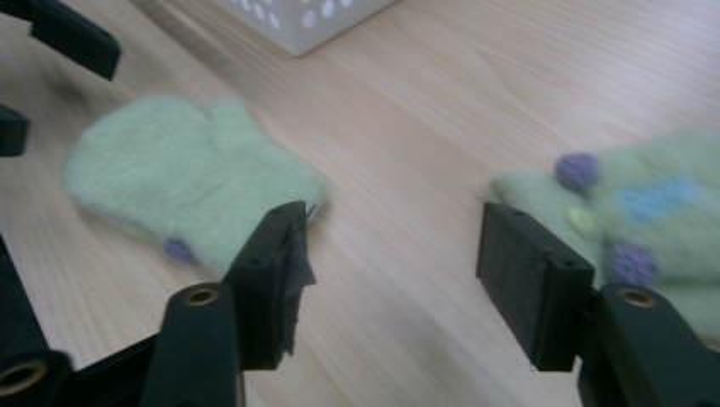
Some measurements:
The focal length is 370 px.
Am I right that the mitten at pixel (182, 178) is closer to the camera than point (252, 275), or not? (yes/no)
No.
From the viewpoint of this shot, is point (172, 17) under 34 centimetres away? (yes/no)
Yes.
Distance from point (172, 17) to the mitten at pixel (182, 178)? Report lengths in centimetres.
Approx. 17.1 centimetres.
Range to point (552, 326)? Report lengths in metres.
Approx. 0.073 metres.
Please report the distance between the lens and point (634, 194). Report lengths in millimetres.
Approx. 140 millimetres.
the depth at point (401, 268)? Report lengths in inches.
Approx. 6.0 inches.
